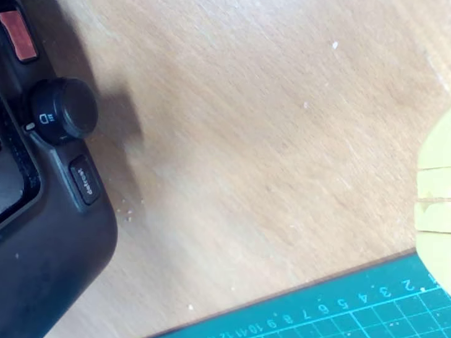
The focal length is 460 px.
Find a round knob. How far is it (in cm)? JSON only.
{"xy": [64, 105], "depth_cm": 24.4}
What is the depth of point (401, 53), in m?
0.227
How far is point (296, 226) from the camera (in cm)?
29.8
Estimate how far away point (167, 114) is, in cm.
30.1
